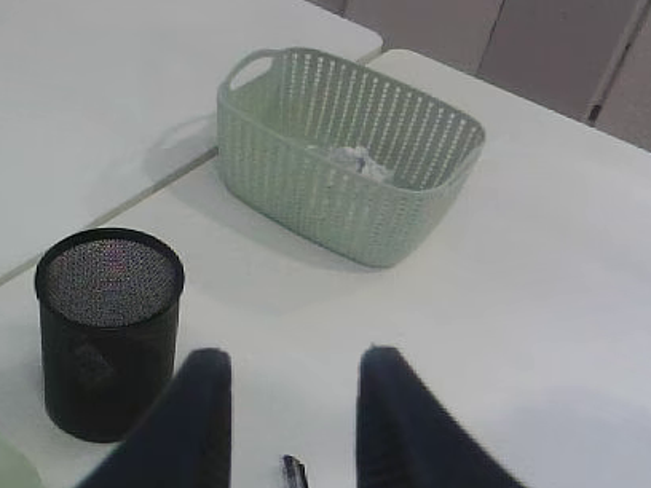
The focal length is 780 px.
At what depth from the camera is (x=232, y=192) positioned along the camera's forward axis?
2.245 feet

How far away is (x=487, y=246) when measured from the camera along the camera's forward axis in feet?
2.293

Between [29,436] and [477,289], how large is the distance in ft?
1.181

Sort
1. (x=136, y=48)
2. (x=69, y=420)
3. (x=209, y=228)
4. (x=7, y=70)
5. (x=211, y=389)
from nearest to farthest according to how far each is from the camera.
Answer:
(x=211, y=389) → (x=69, y=420) → (x=209, y=228) → (x=7, y=70) → (x=136, y=48)

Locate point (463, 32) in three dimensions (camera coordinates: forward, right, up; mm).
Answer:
(2186, 383, 589)

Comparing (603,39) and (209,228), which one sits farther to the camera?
(603,39)

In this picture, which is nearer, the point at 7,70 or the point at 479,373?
the point at 479,373

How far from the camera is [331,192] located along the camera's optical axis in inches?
23.73

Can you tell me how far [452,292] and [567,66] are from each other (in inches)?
64.06

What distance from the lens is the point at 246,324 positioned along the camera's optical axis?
0.575 metres

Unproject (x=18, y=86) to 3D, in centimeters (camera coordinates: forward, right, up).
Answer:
(75.4, -30.2, 15.5)

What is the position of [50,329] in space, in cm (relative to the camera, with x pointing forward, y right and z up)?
(43.0, -15.2, -4.7)

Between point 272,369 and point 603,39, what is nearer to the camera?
point 272,369

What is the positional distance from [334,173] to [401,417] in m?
0.498

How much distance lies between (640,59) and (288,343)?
173.0 centimetres

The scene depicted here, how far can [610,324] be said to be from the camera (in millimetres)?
651

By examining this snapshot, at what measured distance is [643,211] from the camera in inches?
31.03

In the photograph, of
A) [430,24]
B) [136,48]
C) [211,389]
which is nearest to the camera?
[211,389]

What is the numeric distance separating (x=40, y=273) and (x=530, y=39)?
1.892 m

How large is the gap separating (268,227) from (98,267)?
0.209 m

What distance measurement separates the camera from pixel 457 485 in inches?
3.25

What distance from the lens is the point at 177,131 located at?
748 mm

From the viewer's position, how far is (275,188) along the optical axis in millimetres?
637
